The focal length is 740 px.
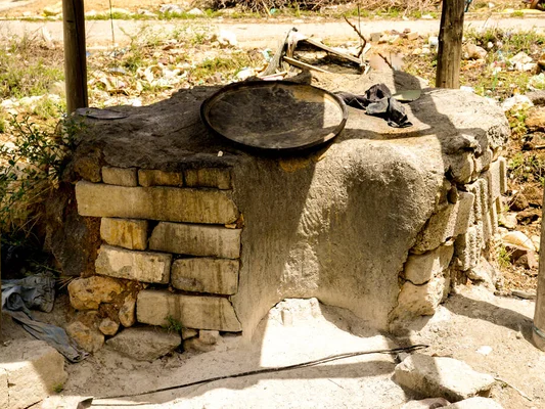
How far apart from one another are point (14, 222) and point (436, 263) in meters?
2.75

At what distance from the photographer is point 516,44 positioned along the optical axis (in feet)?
30.0

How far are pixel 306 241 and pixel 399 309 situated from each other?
73cm

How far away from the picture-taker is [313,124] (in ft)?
15.8

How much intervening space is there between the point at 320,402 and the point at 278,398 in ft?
0.77

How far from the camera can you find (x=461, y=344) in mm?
4484

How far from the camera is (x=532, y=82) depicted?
8080 millimetres

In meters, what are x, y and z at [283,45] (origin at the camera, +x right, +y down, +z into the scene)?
(0.10, -1.42, 6.62)

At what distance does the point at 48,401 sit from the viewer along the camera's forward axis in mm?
4197

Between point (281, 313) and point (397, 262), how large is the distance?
2.68 ft

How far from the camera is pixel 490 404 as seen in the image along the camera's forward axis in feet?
12.1

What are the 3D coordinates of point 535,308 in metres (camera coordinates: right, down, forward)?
(1.59, 0.63, 4.47)

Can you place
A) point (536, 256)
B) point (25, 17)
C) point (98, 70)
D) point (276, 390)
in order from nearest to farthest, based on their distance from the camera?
1. point (276, 390)
2. point (536, 256)
3. point (98, 70)
4. point (25, 17)

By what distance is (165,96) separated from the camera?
8263 millimetres

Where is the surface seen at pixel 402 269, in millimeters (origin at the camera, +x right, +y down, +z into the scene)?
(805, 402, 4574)

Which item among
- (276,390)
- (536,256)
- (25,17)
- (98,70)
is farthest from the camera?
(25,17)

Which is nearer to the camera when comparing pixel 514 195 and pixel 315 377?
pixel 315 377

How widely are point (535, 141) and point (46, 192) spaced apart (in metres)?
4.75

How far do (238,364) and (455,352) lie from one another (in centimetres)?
130

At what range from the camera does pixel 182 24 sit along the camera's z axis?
11.0 m

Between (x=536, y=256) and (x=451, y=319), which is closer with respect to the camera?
(x=451, y=319)

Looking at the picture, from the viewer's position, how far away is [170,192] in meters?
4.31

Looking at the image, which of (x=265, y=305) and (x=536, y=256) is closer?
(x=265, y=305)
